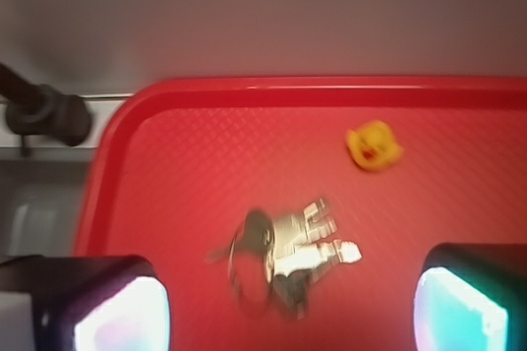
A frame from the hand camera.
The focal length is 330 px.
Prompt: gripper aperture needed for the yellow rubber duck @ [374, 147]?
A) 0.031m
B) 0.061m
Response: A)

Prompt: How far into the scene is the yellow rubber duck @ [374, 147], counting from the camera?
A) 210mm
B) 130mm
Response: A)

